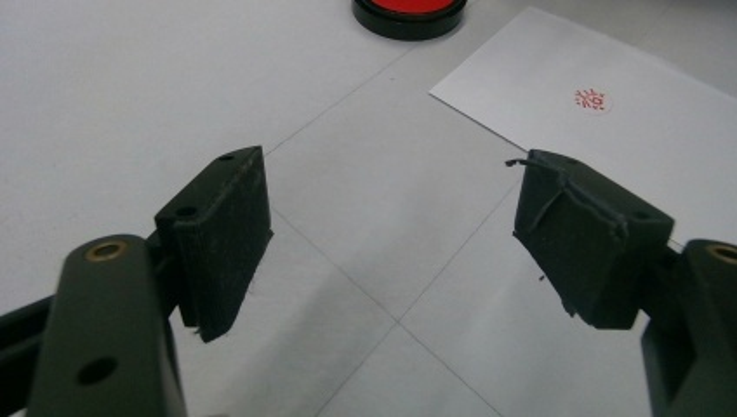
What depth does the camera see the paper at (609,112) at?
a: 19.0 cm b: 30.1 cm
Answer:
a: 19.0 cm
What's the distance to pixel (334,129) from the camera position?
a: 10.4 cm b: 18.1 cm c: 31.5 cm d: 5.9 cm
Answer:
b: 18.1 cm
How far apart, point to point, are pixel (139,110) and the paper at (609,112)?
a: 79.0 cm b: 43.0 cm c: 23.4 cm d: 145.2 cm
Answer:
c: 23.4 cm
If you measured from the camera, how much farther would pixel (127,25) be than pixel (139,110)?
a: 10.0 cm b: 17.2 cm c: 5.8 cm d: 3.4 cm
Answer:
d: 3.4 cm
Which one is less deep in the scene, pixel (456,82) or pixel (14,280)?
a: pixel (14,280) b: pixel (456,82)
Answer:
a: pixel (14,280)
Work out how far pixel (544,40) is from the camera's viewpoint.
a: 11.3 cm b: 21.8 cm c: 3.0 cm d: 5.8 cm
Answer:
b: 21.8 cm
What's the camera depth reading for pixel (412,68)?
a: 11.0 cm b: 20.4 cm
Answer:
b: 20.4 cm
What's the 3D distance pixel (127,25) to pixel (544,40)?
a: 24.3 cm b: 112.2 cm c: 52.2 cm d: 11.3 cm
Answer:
a: 24.3 cm
